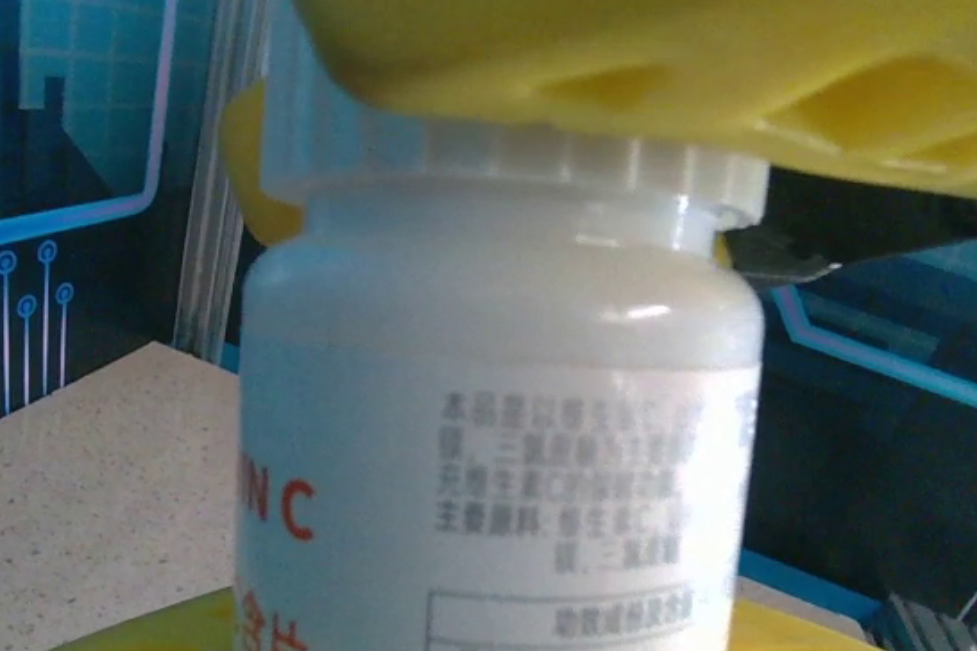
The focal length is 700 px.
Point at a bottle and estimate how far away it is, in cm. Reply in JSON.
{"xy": [489, 467], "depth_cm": 4.6}
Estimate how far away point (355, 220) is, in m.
0.05
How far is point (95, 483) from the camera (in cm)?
49.1
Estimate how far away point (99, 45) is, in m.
0.49
